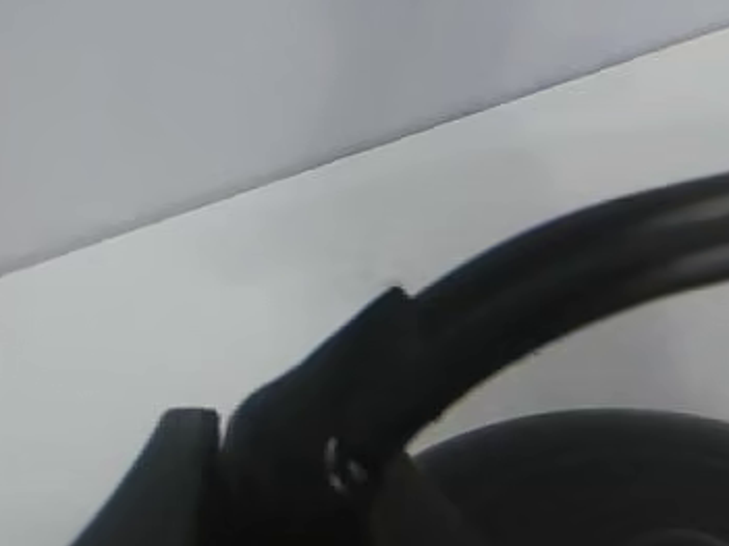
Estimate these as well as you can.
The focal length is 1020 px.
What is the Euclidean distance between pixel (250, 304) and pixel (640, 108)? (in m)

Approx. 0.206 m.

Need the farther of pixel (441, 254) and pixel (619, 212) from the camera.

Pixel (441, 254).

How far from pixel (555, 517) is pixel (441, 254)? (in m)

Approx. 0.271 m.

What's the depth to pixel (555, 517)? (in m)

Approx. 0.153 m.

In this picture, how far from the camera is pixel (82, 420)? (in m)

Approx. 0.373 m.

Pixel (640, 108) and pixel (250, 304): which of them is farther from the lens?

Pixel (640, 108).

